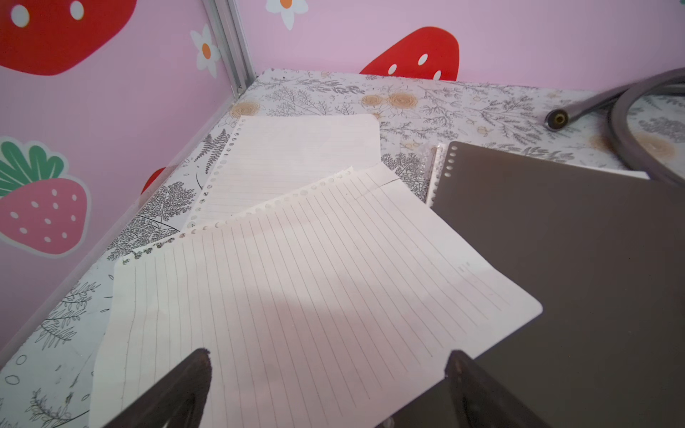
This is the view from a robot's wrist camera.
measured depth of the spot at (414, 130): 11 in
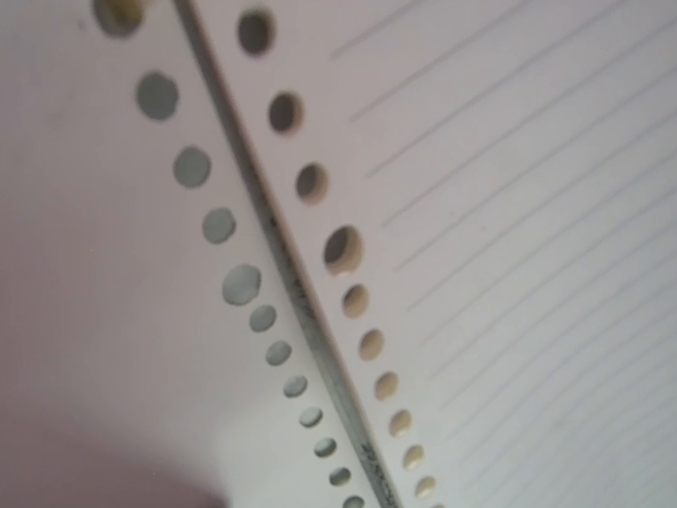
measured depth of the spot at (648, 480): 6 in
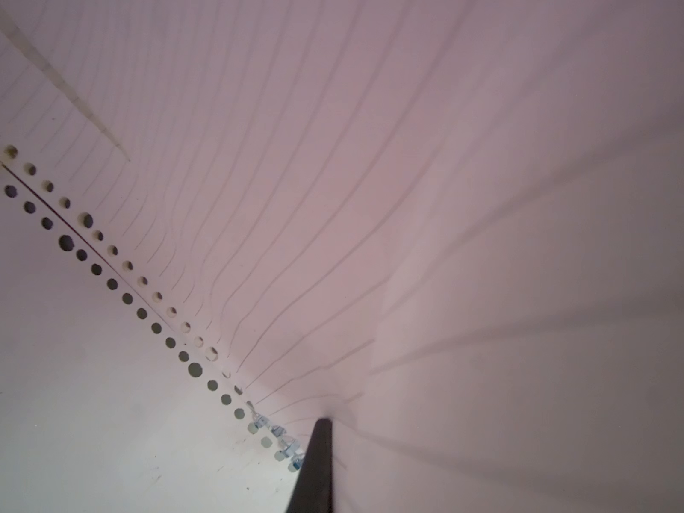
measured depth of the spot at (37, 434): 6 in
